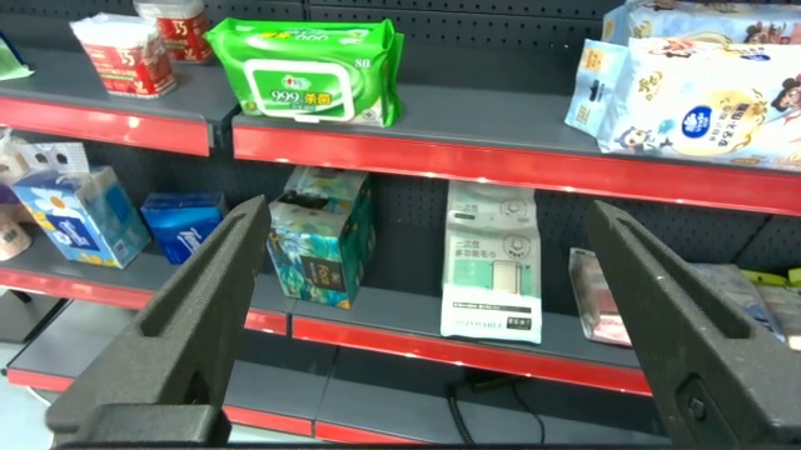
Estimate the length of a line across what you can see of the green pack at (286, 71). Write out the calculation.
Actual size ≈ 18.1 cm
Edges: (226, 71), (395, 73)
Size in pixels = √((395 − 226)² + (73 − 71)²) = 169 px
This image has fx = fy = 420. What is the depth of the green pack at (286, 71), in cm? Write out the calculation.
Distance = focal length × actual size / size in pixels = 420 × 18.1 / 169 = 45.0 cm
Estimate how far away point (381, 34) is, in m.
0.416
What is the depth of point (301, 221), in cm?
64.3
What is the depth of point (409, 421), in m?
0.946
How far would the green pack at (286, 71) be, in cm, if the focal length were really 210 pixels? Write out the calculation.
Distance = focal length × actual size / size in pixels = 210 × 18.1 / 169 = 22.5 cm
